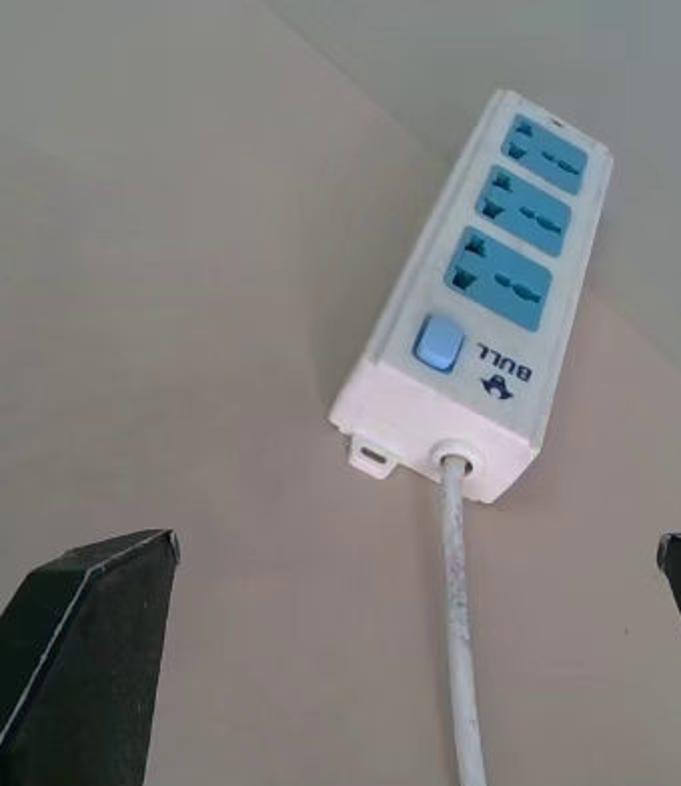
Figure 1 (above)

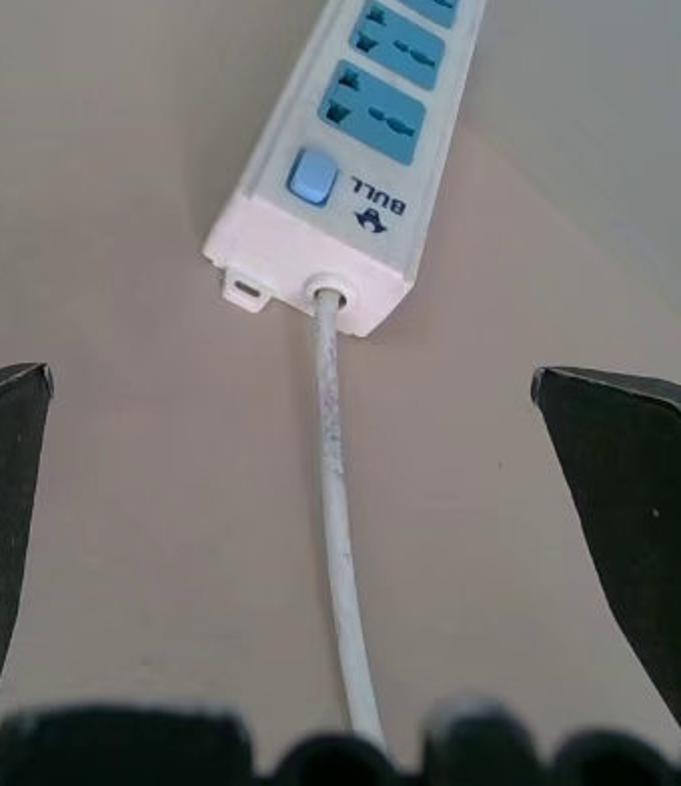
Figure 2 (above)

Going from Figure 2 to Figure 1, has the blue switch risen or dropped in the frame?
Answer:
dropped
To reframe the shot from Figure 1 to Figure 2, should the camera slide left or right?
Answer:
right
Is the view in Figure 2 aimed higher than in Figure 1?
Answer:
no
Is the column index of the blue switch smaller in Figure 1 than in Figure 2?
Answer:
no
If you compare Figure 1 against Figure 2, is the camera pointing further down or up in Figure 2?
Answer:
down
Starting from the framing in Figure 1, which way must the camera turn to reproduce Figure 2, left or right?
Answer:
right
